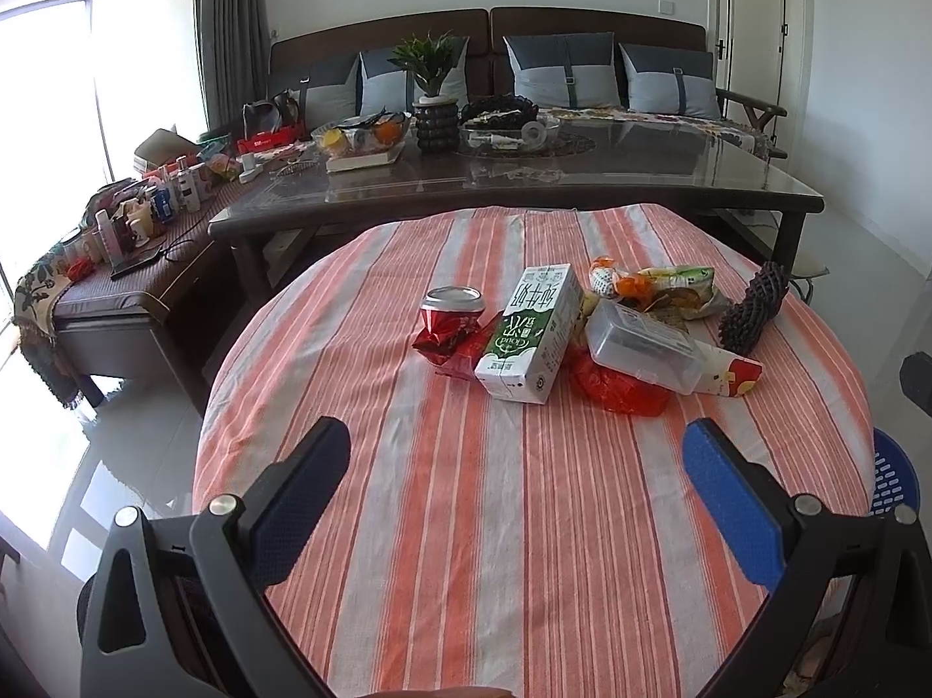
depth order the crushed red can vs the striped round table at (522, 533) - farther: crushed red can
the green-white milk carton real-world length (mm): 128
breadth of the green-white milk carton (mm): 58
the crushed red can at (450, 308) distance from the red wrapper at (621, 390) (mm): 152
